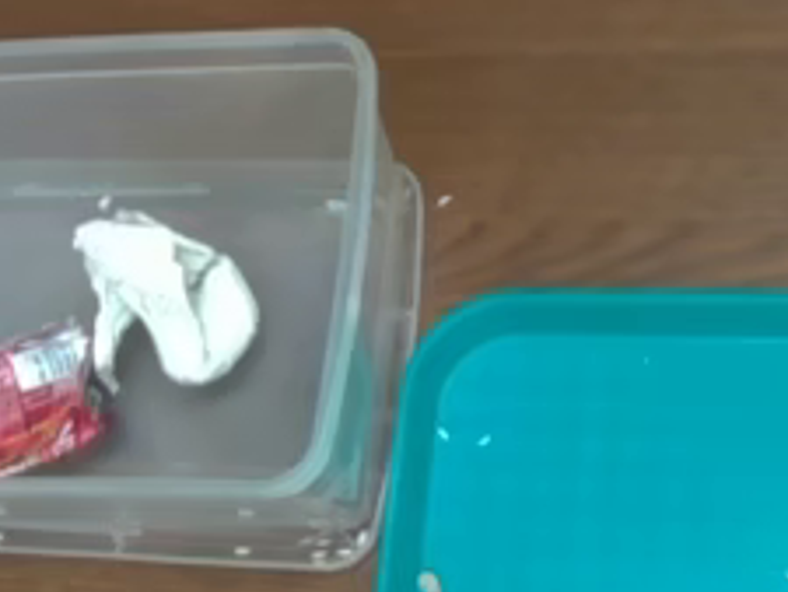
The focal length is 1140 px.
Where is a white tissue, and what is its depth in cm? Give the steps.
Location: (162, 281)
Edges: (157, 223), (183, 382)
Apparent size = √((183 − 157)² + (382 − 223)²) = 161 px
Real size ≈ 6.5 cm
Distance from the camera = focal length × real size / apparent size = 1140 × 6.5 / 161 = 46.0 cm
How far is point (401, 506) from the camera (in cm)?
46.1
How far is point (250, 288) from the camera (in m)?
0.517
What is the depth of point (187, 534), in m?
0.479
